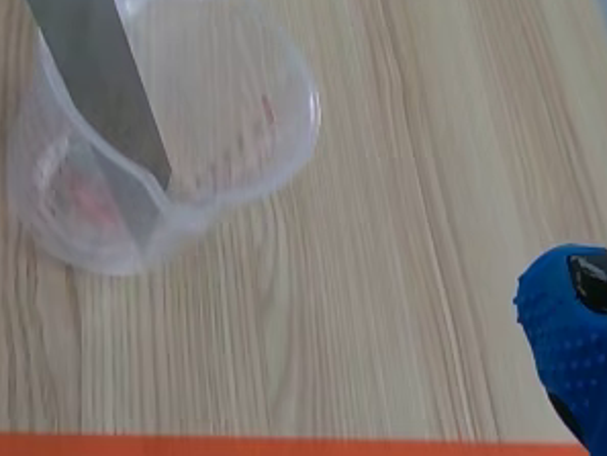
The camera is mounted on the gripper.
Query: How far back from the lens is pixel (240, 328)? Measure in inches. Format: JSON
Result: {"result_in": 12.7}
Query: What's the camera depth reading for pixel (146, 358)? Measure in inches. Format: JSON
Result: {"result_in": 11.6}
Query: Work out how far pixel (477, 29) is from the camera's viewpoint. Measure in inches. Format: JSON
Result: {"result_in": 20.2}
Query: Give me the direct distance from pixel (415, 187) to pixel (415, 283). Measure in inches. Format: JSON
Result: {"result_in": 2.2}
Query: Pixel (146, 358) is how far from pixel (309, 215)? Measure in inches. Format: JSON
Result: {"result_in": 4.3}
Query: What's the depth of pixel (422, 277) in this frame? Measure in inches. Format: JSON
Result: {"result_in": 15.4}
